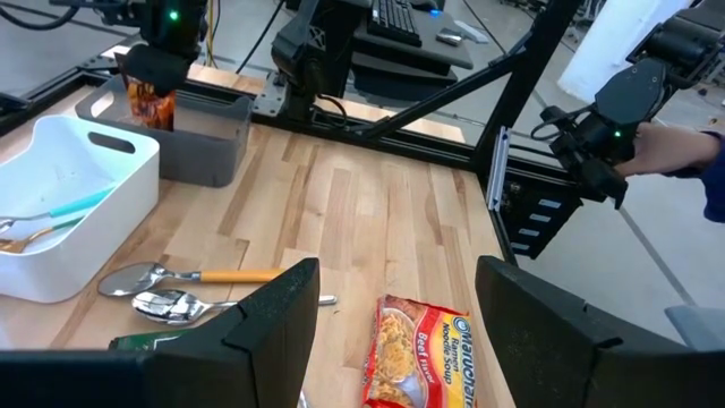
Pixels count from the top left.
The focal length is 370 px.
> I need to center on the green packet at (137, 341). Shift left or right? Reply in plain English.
With the gripper as reference, the green packet at (137, 341) sits to the left.
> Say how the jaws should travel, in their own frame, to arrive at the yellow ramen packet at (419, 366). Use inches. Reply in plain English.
The fingertips will meet the yellow ramen packet at (419, 366) after a gripper-frame move of 1.6 in to the right, 8.1 in down and 7.0 in forward.
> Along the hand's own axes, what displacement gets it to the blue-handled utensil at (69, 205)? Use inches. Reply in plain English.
In the end effector's own frame, reaching the blue-handled utensil at (69, 205) takes a move of 13.4 in to the left, 3.2 in down and 11.0 in forward.
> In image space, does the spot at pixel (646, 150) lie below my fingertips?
No.
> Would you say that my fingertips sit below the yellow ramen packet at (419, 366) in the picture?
No.
